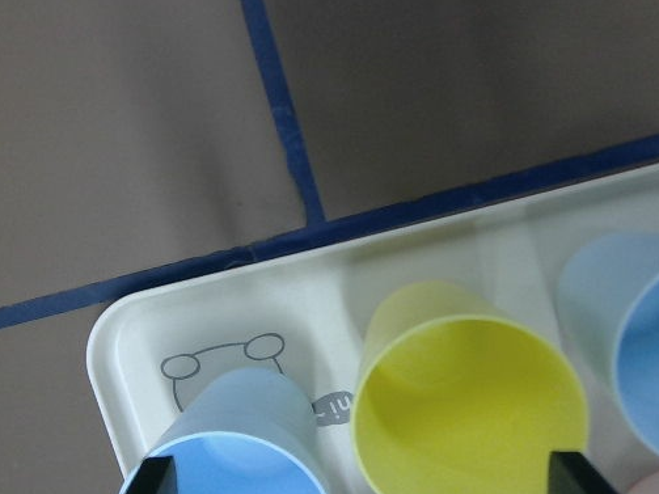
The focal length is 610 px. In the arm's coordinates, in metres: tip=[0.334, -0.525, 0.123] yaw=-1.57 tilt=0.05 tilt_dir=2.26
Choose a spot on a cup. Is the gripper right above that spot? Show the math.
Cup: pixel (467, 400)
Going straight down, the gripper lands at: (351, 336)
Error right in the image ≈ 0.048 m
Error up in the image ≈ -0.021 m
Image right, in the arm's axes = (cos(yaw), sin(yaw)) = (cos(-1.57), sin(-1.57)) = (0.001, -1.000)
Image up, in the arm's axes = (-sin(yaw), cos(yaw)) = (1.000, 0.001)
Move = error right × image right + error up × image up = 0.048 × (0.001, -1.000) + (-0.021) × (1.000, 0.001) = (-0.021, -0.048) m
Goal = tip + move = (0.334, -0.525) + (-0.021, -0.048) = (0.313, -0.573) m
Length of the move = √((-0.021)² + (-0.048)²) = 0.052 m
Lined up (within 0.02 m)? 0.052 ≥ 0.02, so no
